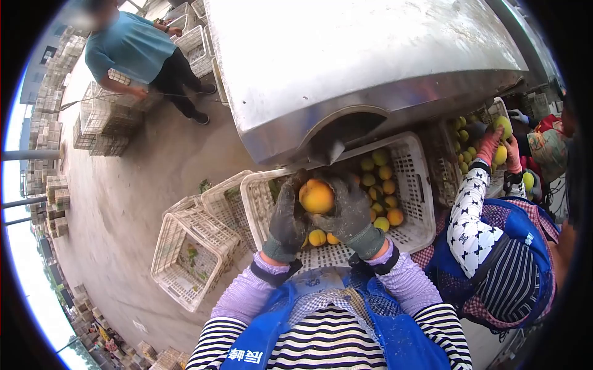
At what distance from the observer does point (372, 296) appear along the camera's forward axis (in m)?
0.269

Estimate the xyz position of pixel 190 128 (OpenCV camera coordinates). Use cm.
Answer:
(-93.1, -51.0, 150.6)

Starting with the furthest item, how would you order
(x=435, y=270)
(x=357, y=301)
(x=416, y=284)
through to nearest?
(x=435, y=270) → (x=416, y=284) → (x=357, y=301)

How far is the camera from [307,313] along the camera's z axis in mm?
222

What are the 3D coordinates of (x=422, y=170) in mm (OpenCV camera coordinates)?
(381, -37, 457)

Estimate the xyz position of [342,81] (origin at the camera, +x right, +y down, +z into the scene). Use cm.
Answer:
(5.5, -11.1, 17.8)

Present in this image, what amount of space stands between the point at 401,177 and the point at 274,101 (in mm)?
593

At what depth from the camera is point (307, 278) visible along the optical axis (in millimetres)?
410

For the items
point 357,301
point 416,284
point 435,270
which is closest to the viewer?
point 357,301

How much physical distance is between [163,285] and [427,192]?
138.6 cm

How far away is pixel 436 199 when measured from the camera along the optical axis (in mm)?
626

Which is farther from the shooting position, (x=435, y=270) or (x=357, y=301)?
(x=435, y=270)

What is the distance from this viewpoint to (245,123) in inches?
7.72

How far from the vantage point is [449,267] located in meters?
0.314

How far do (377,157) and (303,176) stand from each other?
0.472 m

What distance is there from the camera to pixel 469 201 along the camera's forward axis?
0.951 feet

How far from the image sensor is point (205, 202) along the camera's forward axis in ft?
3.386

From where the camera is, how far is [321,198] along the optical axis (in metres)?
0.312

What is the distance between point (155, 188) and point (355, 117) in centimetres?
212.2

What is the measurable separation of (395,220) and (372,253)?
16.26 inches

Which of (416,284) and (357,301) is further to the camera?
(416,284)

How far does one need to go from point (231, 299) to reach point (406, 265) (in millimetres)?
345
